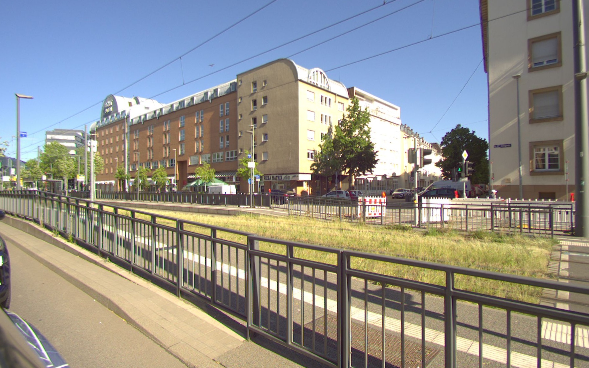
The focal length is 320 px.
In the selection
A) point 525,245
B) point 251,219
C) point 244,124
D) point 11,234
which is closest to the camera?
point 525,245

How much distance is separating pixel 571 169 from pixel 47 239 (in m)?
24.8

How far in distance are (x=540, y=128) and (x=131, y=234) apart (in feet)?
75.1

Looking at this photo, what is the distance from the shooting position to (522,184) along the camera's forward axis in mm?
20084

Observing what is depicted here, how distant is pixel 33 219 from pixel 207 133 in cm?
5017

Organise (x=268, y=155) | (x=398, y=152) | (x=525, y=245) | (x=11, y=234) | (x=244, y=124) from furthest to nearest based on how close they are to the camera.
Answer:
(x=398, y=152), (x=244, y=124), (x=268, y=155), (x=11, y=234), (x=525, y=245)

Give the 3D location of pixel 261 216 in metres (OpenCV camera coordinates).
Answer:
(-1.61, 1.53, 15.46)

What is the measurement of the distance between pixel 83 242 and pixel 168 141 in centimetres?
6655

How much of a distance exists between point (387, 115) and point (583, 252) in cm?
6461

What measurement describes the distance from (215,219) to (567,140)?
20.5 m

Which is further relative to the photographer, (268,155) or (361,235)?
(268,155)

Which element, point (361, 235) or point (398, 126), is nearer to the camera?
point (361, 235)

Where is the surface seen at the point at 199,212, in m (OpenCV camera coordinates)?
(-5.76, 1.71, 19.19)

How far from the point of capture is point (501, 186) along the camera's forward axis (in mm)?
20957

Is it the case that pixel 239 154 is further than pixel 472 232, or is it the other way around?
pixel 239 154

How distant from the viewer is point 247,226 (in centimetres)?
1260

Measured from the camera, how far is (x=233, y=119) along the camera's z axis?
53002mm

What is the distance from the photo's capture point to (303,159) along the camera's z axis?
143ft

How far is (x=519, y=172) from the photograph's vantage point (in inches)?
803

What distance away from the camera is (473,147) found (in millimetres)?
50865

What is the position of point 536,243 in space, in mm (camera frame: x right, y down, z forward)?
(6212, 1492, 8315)

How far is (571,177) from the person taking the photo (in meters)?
18.8

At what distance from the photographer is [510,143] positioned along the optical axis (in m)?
20.7
